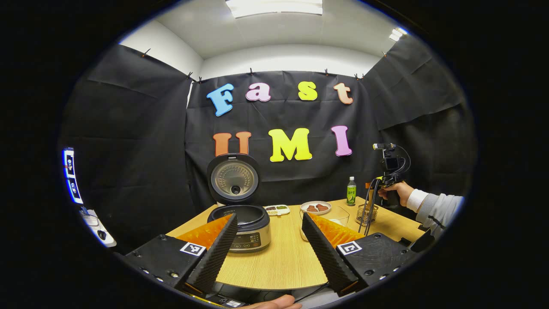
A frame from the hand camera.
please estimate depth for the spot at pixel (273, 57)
128.0 centimeters
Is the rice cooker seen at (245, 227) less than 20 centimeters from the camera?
no
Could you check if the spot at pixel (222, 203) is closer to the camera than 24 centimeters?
no
